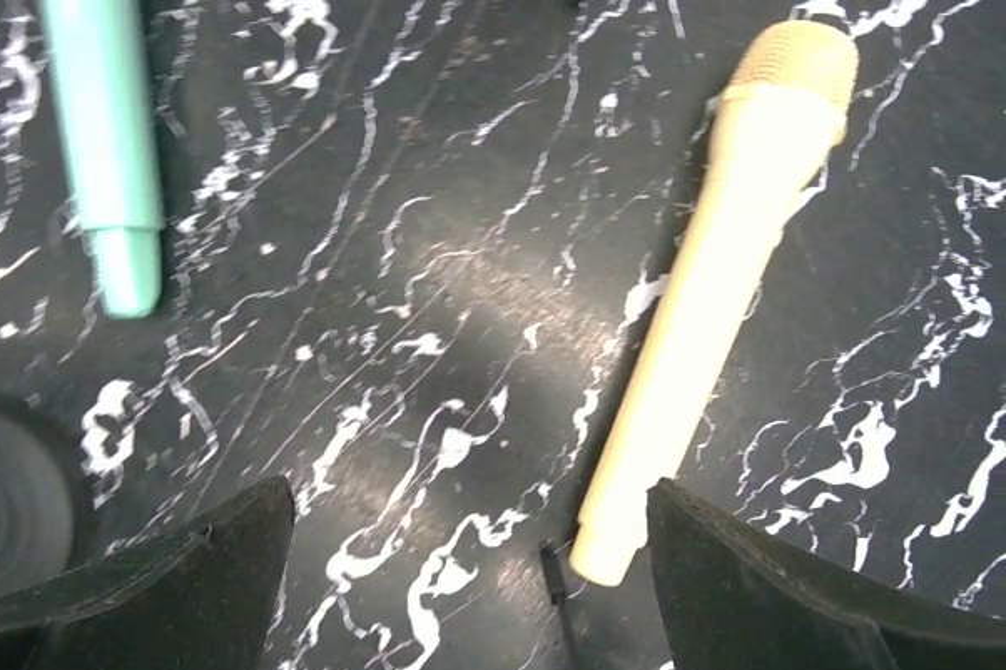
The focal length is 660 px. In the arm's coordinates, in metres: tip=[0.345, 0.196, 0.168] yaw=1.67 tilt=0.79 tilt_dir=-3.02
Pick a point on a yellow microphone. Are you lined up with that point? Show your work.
Yellow microphone: at (689, 318)
Where the gripper would land if it went straight down: (476, 425)
Gap right in the image ≈ 0.086 m
Gap up in the image ≈ 0.047 m
Image right, in the arm's axes = (cos(yaw), sin(yaw)) = (cos(1.67), sin(1.67)) = (-0.099, 0.995)
Image up, in the arm's axes = (-sin(yaw), cos(yaw)) = (-0.995, -0.099)
Move = gap right × image right + gap up × image up = 0.086 × (-0.099, 0.995) + 0.047 × (-0.995, -0.099) = (-0.055, 0.081) m
Target = tip + move = (0.345, 0.196) + (-0.055, 0.081) = (0.290, 0.277) m
Length of the move = √((-0.055)² + 0.081²) = 0.098 m
Lined up (within 0.02 m)? 0.098 ≥ 0.02, so no
